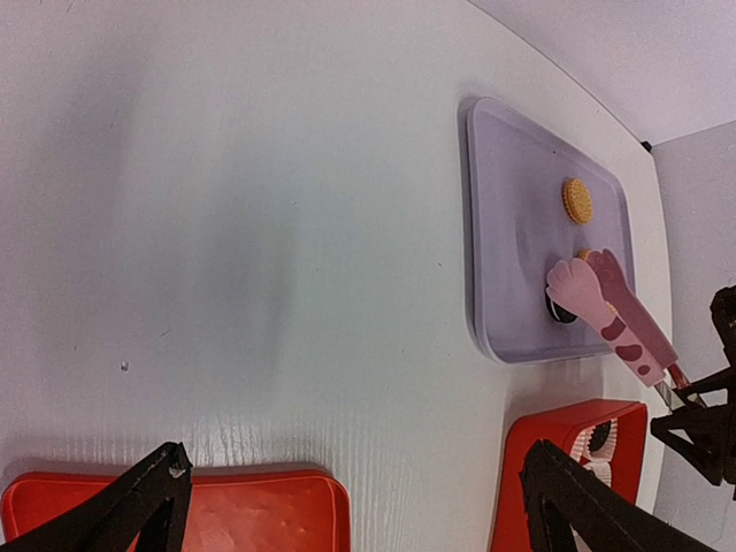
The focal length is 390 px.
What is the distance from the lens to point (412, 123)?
26.6 cm

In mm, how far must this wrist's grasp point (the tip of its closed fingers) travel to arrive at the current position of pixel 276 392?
111

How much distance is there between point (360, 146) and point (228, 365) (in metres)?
0.153

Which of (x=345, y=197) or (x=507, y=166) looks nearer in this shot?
(x=345, y=197)

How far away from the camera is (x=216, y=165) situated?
0.194 meters

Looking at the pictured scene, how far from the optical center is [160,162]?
0.586ft

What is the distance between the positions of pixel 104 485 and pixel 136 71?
0.214 metres

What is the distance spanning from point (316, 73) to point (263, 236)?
116mm

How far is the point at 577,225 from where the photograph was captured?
14.30 inches

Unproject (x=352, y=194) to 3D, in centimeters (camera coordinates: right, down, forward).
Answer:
(-0.2, -4.5, 23.3)

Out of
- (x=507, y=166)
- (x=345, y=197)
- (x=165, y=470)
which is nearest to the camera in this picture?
(x=165, y=470)

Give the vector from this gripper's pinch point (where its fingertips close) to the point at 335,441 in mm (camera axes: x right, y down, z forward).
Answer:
(-12, 44, 115)

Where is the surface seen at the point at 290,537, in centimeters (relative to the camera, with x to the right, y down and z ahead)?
(-3.7, 15.1, 18.3)

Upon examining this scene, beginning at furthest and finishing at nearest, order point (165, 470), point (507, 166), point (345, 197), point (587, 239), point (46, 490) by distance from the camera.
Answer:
point (587, 239), point (507, 166), point (345, 197), point (46, 490), point (165, 470)

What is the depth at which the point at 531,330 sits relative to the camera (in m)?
0.301

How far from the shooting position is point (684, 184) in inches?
21.38

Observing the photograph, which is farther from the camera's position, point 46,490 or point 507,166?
point 507,166

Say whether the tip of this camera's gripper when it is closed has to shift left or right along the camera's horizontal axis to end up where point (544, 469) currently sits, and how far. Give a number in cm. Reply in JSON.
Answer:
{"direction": "right", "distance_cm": 4.7}

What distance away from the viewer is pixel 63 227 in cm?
15.1

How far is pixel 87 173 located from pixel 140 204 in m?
0.034

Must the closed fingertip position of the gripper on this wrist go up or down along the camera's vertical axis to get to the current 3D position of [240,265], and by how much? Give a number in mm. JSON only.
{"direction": "up", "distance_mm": 55}

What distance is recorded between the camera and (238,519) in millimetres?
172

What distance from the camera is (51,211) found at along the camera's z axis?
0.148 metres

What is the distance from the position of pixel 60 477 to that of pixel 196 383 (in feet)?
0.285

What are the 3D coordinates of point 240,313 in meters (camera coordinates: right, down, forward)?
(-0.058, 0.022, 0.192)

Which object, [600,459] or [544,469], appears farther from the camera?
[600,459]

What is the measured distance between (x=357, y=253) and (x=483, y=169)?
0.455 feet
